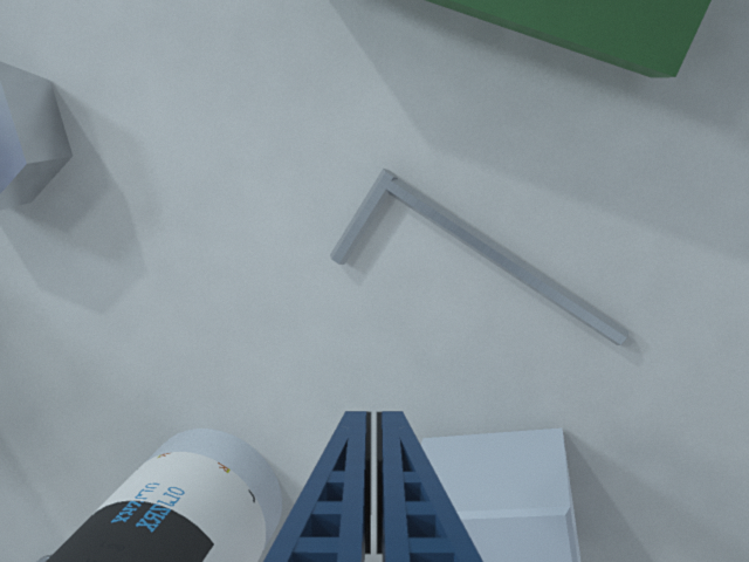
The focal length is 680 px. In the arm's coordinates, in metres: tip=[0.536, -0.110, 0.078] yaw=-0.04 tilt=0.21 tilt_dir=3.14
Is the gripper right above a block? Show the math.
Block: at (510, 493)
Where the gripper would land: (434, 306)
Offset right in the picture ≈ 0.024 m
Offset up in the picture ≈ -0.035 m
Picture right, in the arm's axes = (cos(yaw), sin(yaw)) = (cos(-0.04), sin(-0.04)) = (0.999, -0.040)
Picture up, in the arm's axes = (-sin(yaw), cos(yaw)) = (0.040, 0.999)
Move = offset right * picture right + offset up * picture up = 0.024 * (0.999, -0.040) + (-0.035) * (0.040, 0.999) = (0.023, -0.036) m
New position = tip + move = (0.536, -0.110) + (0.023, -0.036) = (0.559, -0.146) m
Length of the move = sqrt(0.023^2 + (-0.036)^2) = 0.043 m
Lined up (within 0.02 m)? 0.043 >= 0.02, so no
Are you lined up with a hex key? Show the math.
Hex key: at (474, 242)
Where the gripper would land: (434, 306)
Offset right in the picture ≈ 0.010 m
Offset up in the picture ≈ 0.020 m
Picture right, in the arm's axes = (cos(yaw), sin(yaw)) = (cos(-0.04), sin(-0.04)) = (0.999, -0.040)
Picture up, in the arm's axes = (-sin(yaw), cos(yaw)) = (0.040, 0.999)
Move = offset right * picture right + offset up * picture up = 0.010 * (0.999, -0.040) + 0.020 * (0.040, 0.999) = (0.011, 0.020) m
New position = tip + move = (0.536, -0.110) + (0.011, 0.020) = (0.547, -0.090) m
Length of the move = sqrt(0.011^2 + 0.020^2) = 0.023 m
Lined up (within 0.02 m)? 0.023 >= 0.02, so no
